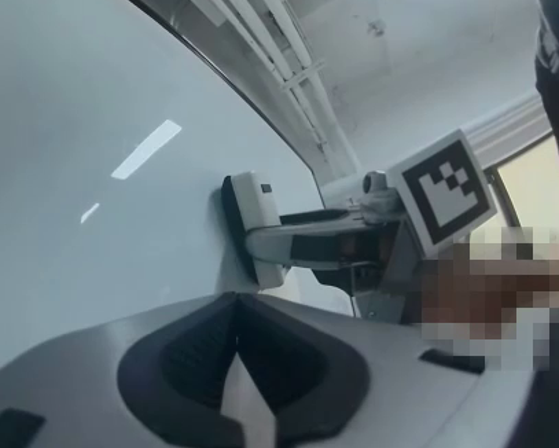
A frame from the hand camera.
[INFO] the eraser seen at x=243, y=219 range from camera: 7 inches
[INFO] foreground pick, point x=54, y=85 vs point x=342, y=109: point x=54, y=85
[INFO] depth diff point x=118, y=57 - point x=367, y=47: -65 inches
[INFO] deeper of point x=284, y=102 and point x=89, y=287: point x=284, y=102
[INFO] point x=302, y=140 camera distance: 101 inches
